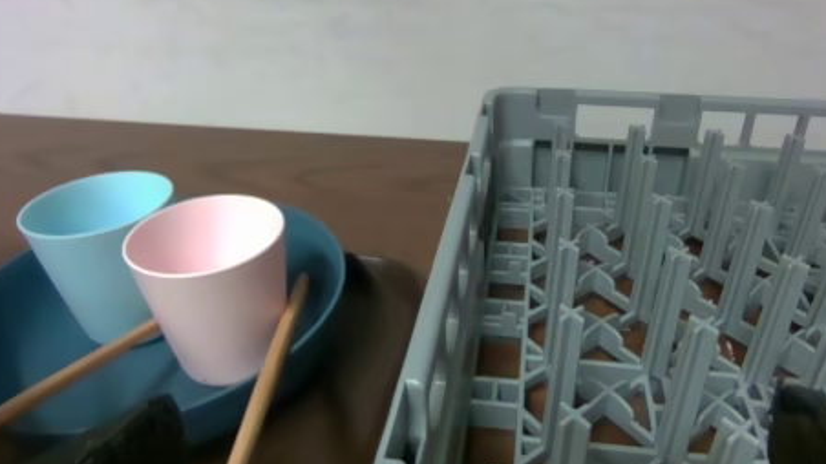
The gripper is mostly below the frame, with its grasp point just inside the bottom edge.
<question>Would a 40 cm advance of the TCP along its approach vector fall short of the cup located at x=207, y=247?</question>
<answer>No</answer>
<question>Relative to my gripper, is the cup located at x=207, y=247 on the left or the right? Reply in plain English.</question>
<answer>To reach the cup located at x=207, y=247, the hand has to go left.</answer>
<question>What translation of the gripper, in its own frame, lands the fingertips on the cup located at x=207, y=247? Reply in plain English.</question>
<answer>The hand-frame displacement from the fingertips to the cup located at x=207, y=247 is 14.4 cm to the left, 7.6 cm down and 22.0 cm forward.</answer>
